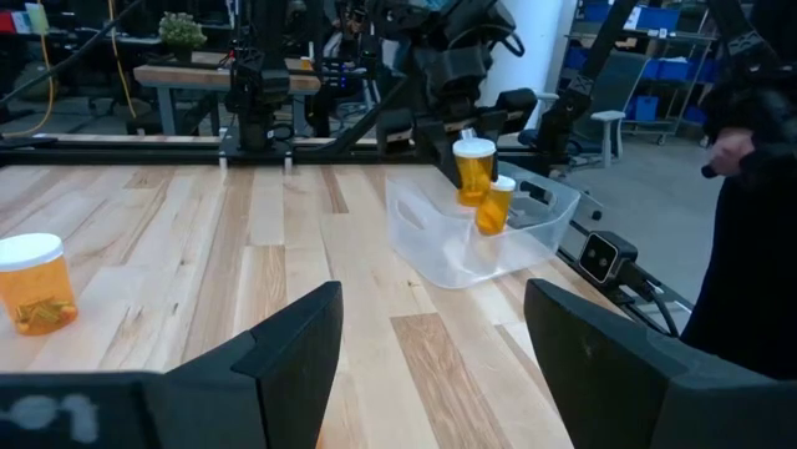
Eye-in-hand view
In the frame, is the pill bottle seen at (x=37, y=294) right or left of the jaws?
Left
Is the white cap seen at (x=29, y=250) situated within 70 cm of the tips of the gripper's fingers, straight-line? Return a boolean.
True
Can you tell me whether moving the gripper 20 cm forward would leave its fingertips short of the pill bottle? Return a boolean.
False
